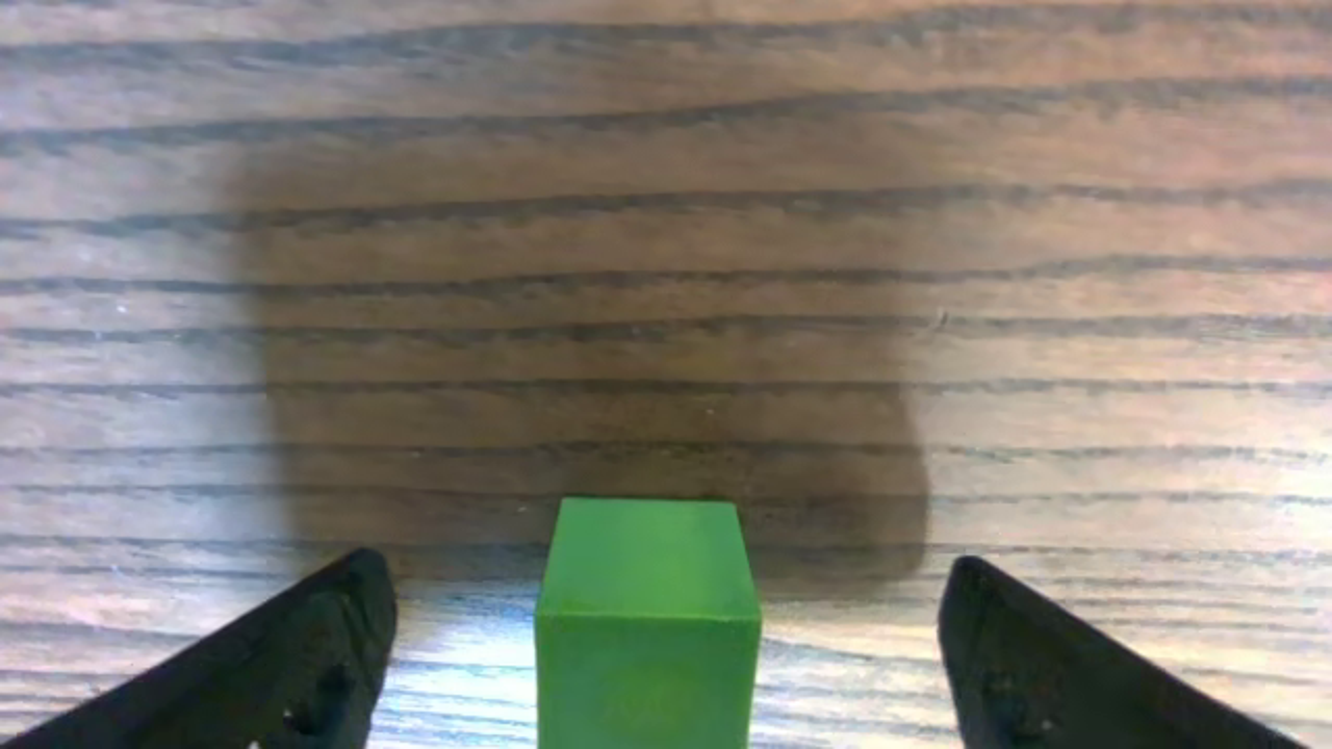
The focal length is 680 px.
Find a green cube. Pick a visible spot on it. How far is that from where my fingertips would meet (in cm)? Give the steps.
Where the fingertips would meet: at (669, 584), depth ≈ 9.8 cm
Green cube: at (648, 621), depth ≈ 7.8 cm
Ahead = object depth - fingertip depth = 7.8 - 9.8 = -2.0 cm
Right of the fingertips ≈ -0.3 cm
Down from the fingertips ≈ -0.2 cm
Total distance = sqrt(ahead^2 + right^2 + down^2) = sqrt((-2.0)^2 + (-0.3)^2 + (-0.2)^2) = 2.0 cm
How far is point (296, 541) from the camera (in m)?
0.105
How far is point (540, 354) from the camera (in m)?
0.095
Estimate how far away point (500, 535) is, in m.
0.106
